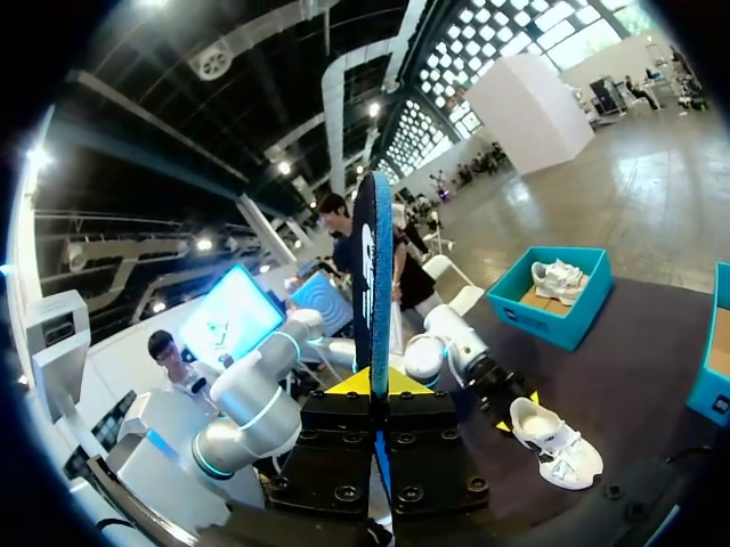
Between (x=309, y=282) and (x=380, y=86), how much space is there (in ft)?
20.052

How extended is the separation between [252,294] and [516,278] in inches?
75.93

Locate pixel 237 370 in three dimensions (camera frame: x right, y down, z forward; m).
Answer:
(-0.254, 0.161, 0.348)

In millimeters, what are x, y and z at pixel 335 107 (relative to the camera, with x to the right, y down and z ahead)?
(-1165, -4451, 4948)

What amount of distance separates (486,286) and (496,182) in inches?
202.11

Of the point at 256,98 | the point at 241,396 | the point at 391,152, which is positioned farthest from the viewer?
the point at 391,152

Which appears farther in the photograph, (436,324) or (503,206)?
(503,206)

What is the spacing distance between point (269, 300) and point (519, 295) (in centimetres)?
185.6

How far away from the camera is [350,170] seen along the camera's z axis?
748.0 cm

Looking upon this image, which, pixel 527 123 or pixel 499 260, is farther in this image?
pixel 527 123

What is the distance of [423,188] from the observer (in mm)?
7352

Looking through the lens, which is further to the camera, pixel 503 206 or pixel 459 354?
pixel 503 206

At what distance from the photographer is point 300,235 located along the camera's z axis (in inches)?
285.33

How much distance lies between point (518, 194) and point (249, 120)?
636.2 centimetres

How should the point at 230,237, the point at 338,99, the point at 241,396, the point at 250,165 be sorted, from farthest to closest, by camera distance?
the point at 230,237 > the point at 250,165 > the point at 338,99 > the point at 241,396

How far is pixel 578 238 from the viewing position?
2000 mm

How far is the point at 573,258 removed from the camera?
0.634 metres

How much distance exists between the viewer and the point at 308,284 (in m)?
3.252

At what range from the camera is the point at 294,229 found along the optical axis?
7.210m

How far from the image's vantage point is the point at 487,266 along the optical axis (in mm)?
3117

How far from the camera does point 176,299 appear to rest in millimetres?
4599

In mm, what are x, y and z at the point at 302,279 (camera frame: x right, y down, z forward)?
(-1139, -5, 3368)

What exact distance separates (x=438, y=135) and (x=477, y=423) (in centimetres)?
813.2
